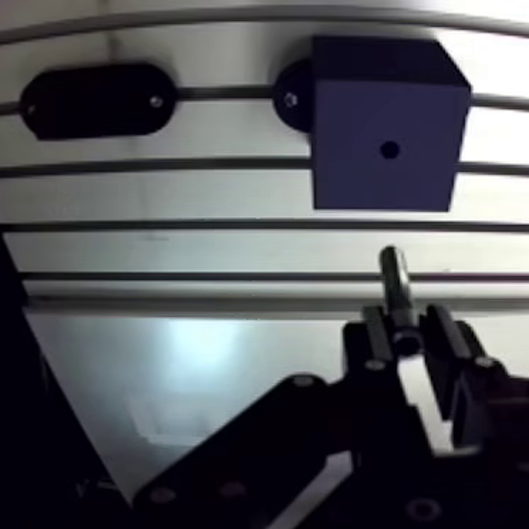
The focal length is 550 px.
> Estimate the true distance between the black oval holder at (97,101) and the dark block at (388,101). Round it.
Roughly 17 centimetres.
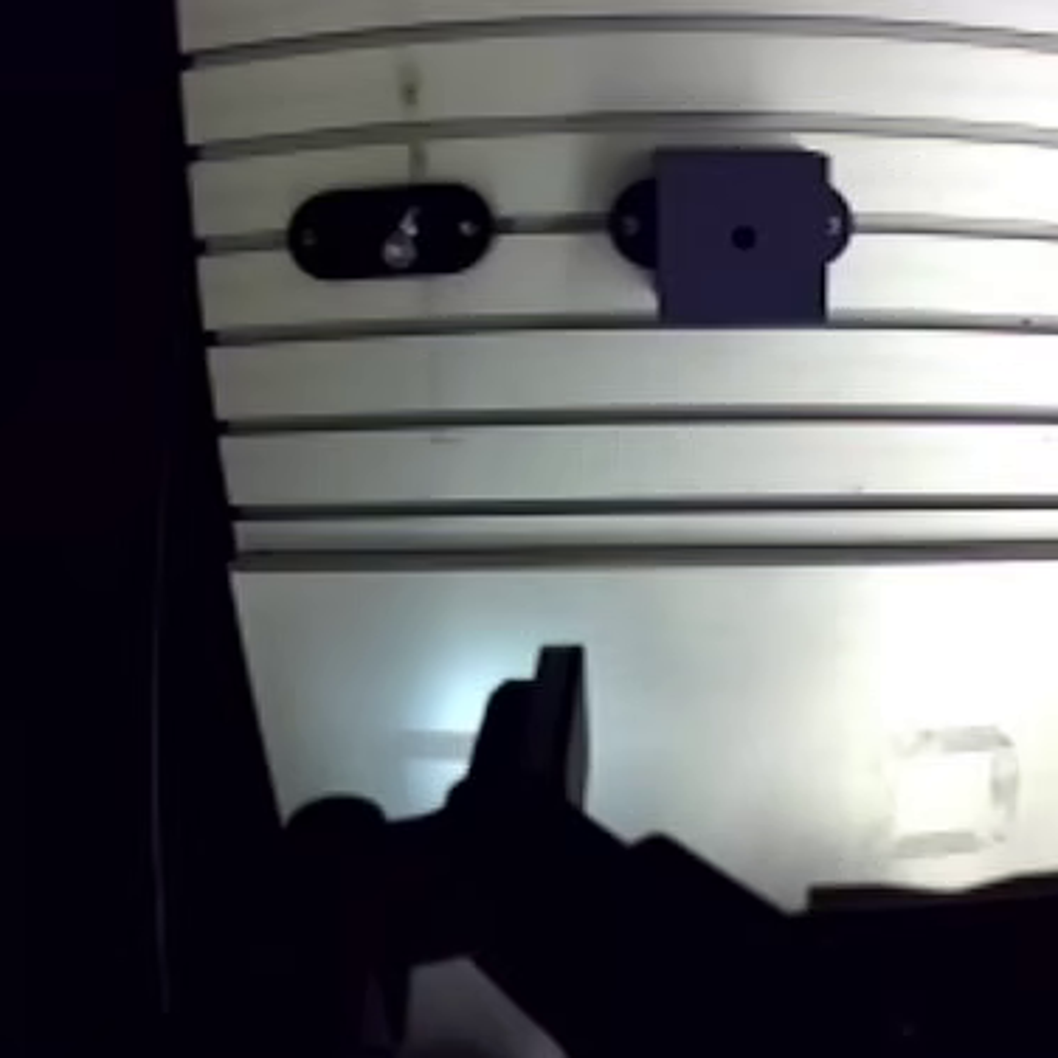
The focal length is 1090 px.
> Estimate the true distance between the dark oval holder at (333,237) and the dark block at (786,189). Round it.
Roughly 22 centimetres.
